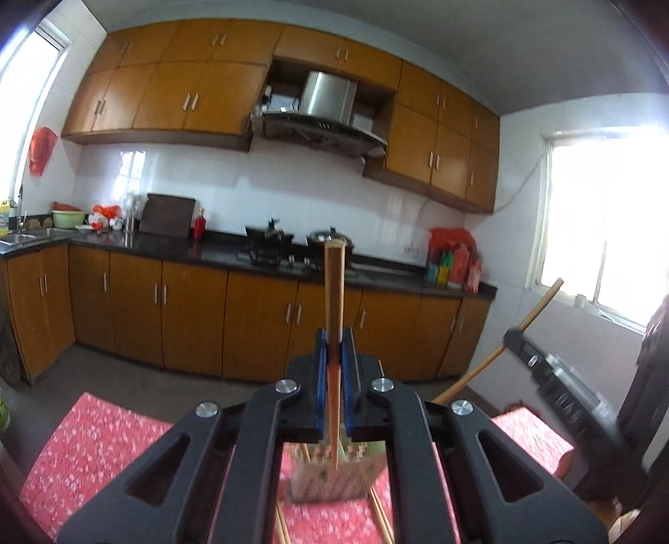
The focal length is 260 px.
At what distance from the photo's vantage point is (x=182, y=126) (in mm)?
1157

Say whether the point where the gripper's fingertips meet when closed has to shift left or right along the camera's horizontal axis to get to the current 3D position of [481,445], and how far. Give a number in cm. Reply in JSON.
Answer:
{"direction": "right", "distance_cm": 4.0}

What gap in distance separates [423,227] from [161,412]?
230.1 centimetres

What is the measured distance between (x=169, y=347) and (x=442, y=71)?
9.230 ft

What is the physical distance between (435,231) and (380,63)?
4.762 feet

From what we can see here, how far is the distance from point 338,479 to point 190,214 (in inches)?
69.94

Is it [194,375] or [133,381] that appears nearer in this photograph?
[133,381]

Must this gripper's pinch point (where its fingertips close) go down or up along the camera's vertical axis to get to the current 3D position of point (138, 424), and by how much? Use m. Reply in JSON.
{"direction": "down", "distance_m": 0.246}

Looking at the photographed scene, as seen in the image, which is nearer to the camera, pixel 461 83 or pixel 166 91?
pixel 166 91

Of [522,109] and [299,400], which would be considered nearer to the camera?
[299,400]

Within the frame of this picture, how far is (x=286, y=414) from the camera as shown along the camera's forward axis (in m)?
0.07

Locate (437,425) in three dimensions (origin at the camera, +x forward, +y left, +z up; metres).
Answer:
(0.066, -0.032, -0.048)

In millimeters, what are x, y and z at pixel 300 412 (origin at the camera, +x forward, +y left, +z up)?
(69, 10, -42)

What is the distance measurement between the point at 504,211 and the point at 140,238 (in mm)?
2714

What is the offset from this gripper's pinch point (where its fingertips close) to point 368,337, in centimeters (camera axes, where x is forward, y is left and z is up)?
(140.5, -21.1, -35.7)

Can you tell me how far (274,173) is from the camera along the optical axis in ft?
5.63

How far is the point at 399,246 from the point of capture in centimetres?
208.5

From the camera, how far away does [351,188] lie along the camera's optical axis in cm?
188.5

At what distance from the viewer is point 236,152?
63.43 inches

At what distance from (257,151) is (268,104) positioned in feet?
1.22

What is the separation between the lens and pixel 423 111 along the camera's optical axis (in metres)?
1.52

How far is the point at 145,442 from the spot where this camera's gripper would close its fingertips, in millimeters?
444

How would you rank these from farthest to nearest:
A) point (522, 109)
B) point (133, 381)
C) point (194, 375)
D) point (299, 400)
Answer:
point (522, 109) > point (194, 375) > point (133, 381) > point (299, 400)

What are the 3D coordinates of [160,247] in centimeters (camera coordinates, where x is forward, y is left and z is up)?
(122.6, 98.7, 14.7)

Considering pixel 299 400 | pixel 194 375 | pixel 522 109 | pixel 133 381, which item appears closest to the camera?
pixel 299 400

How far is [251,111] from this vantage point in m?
1.25

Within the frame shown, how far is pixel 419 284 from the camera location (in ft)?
5.73
